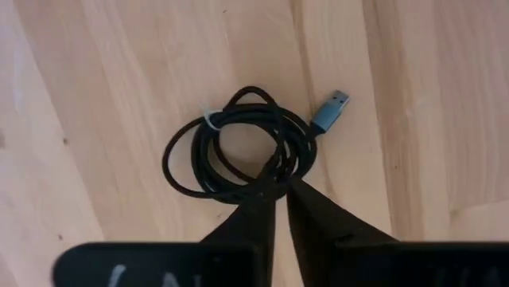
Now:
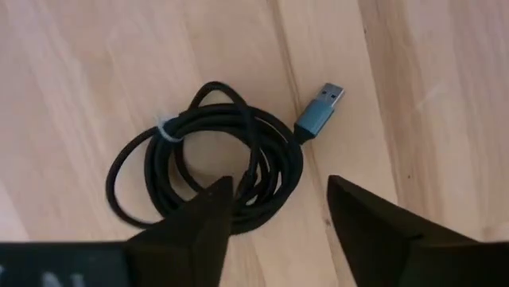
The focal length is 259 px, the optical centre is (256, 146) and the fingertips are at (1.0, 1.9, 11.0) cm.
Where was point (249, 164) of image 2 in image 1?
[271, 151]
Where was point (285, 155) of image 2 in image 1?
[303, 144]
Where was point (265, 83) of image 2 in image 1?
[288, 86]
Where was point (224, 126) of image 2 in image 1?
[255, 120]
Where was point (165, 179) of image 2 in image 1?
[206, 160]
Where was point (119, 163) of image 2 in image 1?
[172, 145]
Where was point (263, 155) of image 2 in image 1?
[285, 144]
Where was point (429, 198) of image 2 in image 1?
[410, 185]
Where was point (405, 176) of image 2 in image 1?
[393, 166]
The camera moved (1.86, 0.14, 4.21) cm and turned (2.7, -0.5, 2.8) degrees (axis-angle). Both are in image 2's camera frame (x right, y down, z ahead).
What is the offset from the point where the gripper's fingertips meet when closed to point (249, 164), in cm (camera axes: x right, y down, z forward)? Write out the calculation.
Match in image 1: (271, 151)
Lens distortion: small
Corrected for the turn = (271, 151) rotated by (-2.7, 0.5, -2.8) degrees = (274, 162)
Shift in x = 274 - 249 = 25 px
Pixels from centre = 274 - 256 = 18 px
Depth = (focal length · move right - pixels from centre · move ahead) / shift = (259 · 1.86 - 18 · 4.21) / 25 = (481.74 - 75.78) / 25 = 405.96 / 25 = 16.2 cm
Right of the camera = (x - centre x) · depth / focal length = (249 - 256) · 16.2 / 259 = -0.4 cm
Down from the camera = (y - centre y) · depth / focal length = (164 - 146) · 16.2 / 259 = 1.1 cm
Offset = (right, down, depth) - fingertips = (-0.4, 1.1, 16.2) - (1.0, 1.9, 11.0) = (-1.4, -0.8, 5.2) cm
Between the fingers? no
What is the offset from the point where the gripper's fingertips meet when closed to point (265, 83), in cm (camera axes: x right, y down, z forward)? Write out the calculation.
Match in image 1: (288, 86)
Lens distortion: small
Corrected for the turn = (288, 86) rotated by (-2.7, 0.5, -2.8) degrees = (287, 97)
Shift in x = 287 - 265 = 22 px
Pixels from centre = 287 - 256 = 31 px
Depth = (focal length · move right - pixels from centre · move ahead) / shift = (259 · 1.86 - 31 · 4.21) / 22 = (481.74 - 130.51) / 22 = 351.23 / 22 = 16.0 cm
Right of the camera = (x - centre x) · depth / focal length = (265 - 256) · 16.0 / 259 = 0.6 cm
Down from the camera = (y - centre y) · depth / focal length = (83 - 146) · 16.0 / 259 = -3.9 cm
Offset = (right, down, depth) - fingertips = (0.6, -3.9, 16.0) - (1.0, 1.9, 11.0) = (-0.4, -5.8, 5.0) cm
Between the fingers? no
